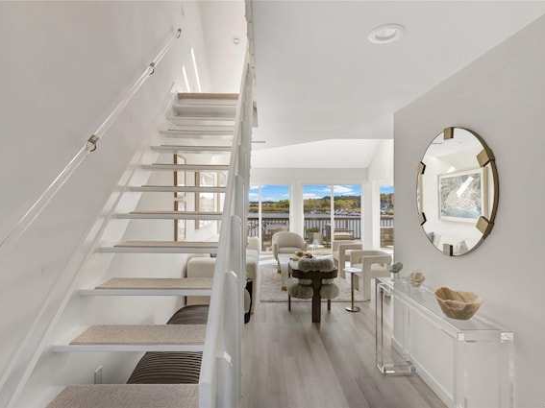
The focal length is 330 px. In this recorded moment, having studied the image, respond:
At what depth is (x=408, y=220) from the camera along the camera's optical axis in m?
3.10

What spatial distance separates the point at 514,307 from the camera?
6.02 feet

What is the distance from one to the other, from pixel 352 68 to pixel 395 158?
1417 mm

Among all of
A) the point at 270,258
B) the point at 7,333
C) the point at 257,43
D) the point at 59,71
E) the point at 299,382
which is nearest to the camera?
the point at 7,333

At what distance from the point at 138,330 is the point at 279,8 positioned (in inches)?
66.1

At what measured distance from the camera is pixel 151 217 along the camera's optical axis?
2083 millimetres

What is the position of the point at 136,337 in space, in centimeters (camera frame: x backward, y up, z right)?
(-149, -61, -61)

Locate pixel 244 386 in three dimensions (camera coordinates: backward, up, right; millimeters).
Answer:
(-2699, -1498, -228)

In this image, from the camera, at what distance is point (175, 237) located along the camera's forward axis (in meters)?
3.48

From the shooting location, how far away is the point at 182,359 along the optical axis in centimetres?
197

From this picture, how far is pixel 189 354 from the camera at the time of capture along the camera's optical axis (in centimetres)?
205

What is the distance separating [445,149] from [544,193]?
0.91 m

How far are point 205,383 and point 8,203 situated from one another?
103cm

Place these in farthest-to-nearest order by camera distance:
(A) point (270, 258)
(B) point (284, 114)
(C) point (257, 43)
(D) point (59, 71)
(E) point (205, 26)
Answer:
1. (A) point (270, 258)
2. (E) point (205, 26)
3. (B) point (284, 114)
4. (C) point (257, 43)
5. (D) point (59, 71)

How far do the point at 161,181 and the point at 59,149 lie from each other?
162 cm

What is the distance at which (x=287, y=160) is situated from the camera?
916 cm

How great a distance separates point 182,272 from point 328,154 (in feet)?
19.9

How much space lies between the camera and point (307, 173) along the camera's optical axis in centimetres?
941

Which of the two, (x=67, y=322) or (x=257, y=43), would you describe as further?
(x=257, y=43)

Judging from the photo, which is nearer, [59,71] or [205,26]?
[59,71]

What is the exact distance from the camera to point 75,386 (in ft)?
4.69

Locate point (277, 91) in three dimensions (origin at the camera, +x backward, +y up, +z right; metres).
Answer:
(-2.77, 0.95, 0.04)

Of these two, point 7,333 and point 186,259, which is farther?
point 186,259
